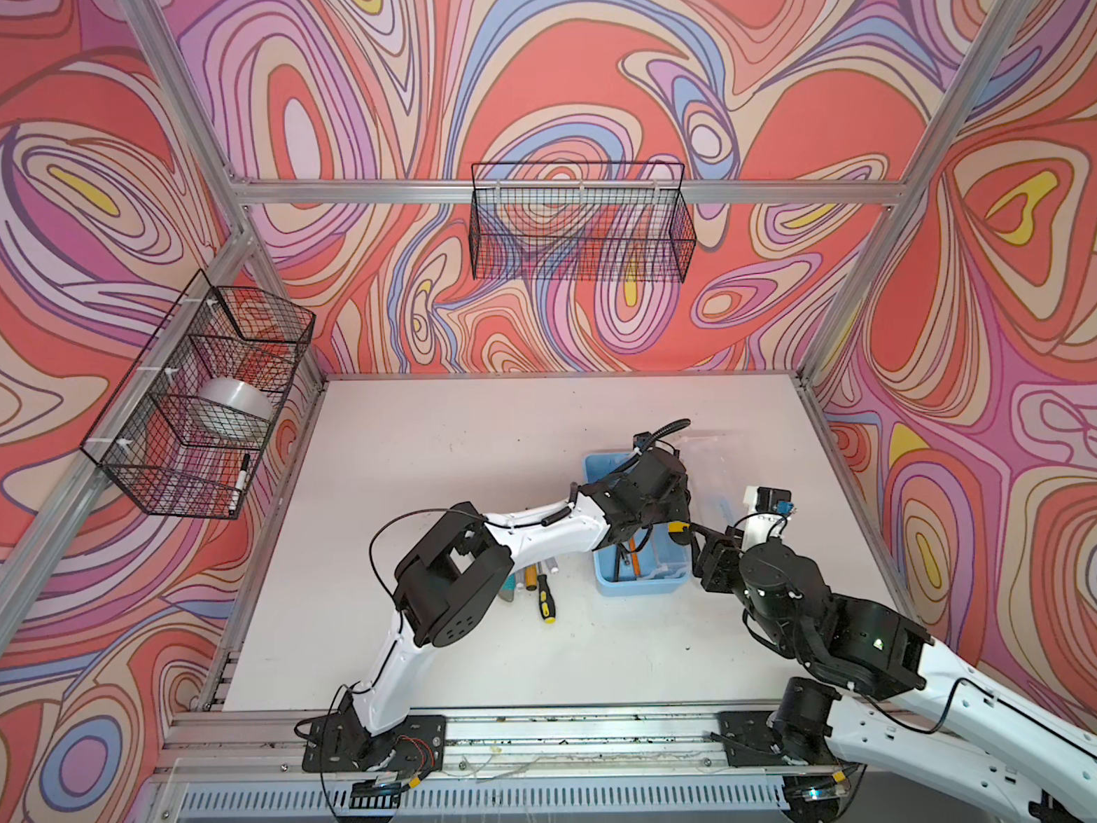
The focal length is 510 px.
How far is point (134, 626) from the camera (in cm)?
70.4
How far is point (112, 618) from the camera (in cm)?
67.0
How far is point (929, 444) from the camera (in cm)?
88.7
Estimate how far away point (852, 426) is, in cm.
111.2
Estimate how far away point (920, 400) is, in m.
0.902
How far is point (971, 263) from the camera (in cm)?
80.1
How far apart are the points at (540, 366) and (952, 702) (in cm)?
98.8
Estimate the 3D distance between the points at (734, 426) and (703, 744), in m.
0.637
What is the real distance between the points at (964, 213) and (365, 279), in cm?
107.5
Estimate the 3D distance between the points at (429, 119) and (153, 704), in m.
0.989
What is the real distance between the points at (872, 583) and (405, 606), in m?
0.828
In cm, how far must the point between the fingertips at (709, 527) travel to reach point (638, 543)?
12.0
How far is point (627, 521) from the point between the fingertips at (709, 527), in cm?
12.9
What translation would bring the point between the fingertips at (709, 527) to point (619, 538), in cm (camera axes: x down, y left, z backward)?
0.7, 13.4, 4.0
